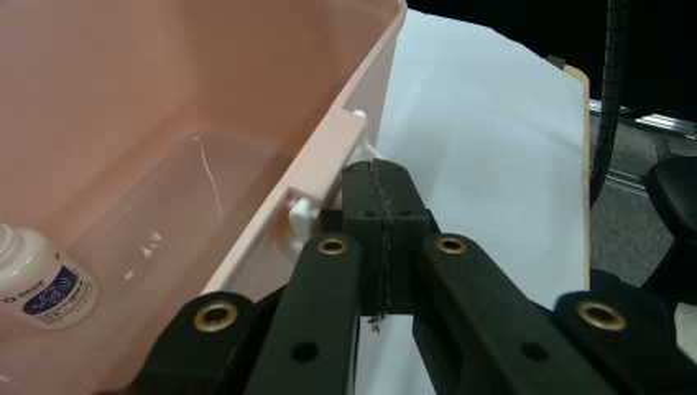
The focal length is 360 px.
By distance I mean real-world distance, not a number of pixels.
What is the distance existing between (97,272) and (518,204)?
0.271 meters

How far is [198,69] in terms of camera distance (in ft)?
0.771

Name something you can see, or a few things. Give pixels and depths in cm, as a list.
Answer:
- white latch [362,152]: 10.4 cm

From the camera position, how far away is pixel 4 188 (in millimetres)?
170

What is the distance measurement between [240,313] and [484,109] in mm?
313

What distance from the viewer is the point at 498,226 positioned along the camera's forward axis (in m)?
0.241

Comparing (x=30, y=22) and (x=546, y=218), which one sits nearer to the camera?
(x=30, y=22)

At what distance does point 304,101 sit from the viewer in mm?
222

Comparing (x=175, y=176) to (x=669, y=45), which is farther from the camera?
(x=669, y=45)

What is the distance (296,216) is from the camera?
0.085m

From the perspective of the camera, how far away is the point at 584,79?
368 millimetres

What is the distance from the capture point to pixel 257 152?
0.879 feet

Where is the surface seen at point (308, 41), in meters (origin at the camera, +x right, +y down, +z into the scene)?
(-0.022, -0.084, 0.192)

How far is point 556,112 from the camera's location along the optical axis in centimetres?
32.7

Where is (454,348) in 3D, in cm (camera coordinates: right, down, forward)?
(2.1, 2.9, 6.9)

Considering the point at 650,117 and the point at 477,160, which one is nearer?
the point at 477,160

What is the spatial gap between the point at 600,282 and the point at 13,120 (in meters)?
0.446
